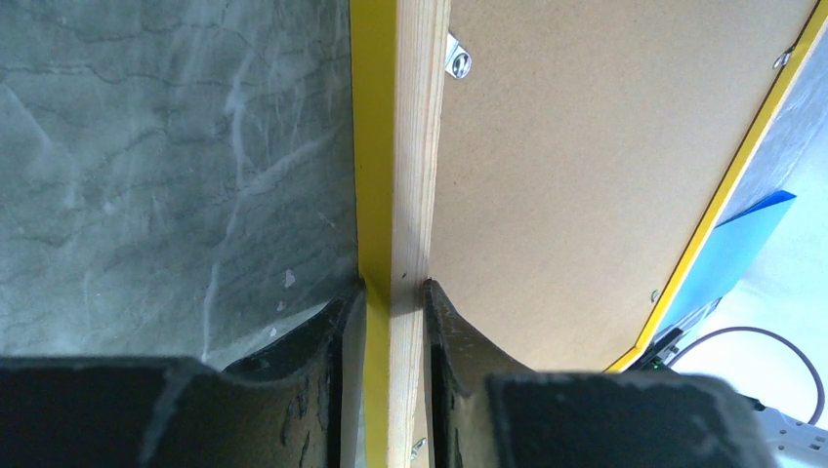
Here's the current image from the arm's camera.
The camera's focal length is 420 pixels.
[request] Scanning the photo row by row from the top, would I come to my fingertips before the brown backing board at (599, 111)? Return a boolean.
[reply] False.
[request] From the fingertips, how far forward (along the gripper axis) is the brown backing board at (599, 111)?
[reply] Roughly 7.1cm.
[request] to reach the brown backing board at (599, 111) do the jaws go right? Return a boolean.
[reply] True
